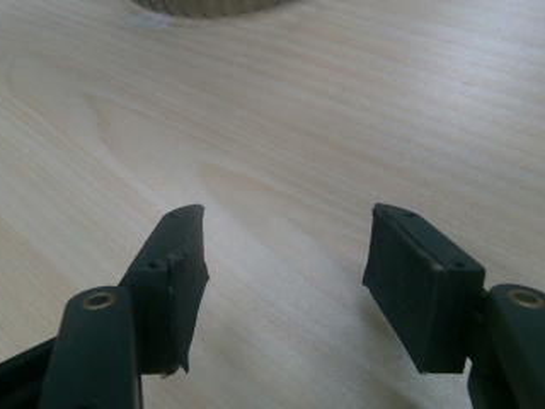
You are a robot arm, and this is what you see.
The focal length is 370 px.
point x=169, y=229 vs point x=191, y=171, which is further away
point x=191, y=171
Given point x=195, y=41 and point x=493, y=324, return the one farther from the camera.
point x=195, y=41
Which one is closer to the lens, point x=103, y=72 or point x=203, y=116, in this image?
point x=203, y=116
